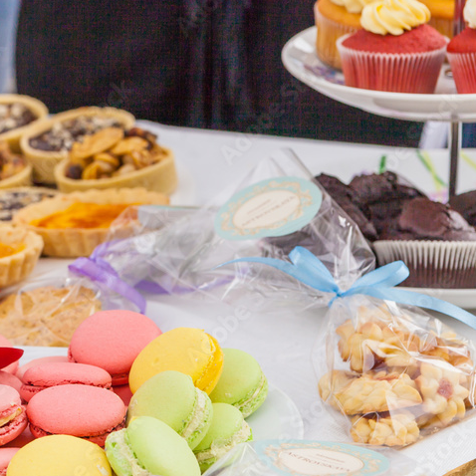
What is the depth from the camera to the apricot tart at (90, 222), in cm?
126.9
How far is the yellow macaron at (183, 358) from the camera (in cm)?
99.8
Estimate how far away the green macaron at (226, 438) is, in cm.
97.0
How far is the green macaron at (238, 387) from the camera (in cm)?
101.1
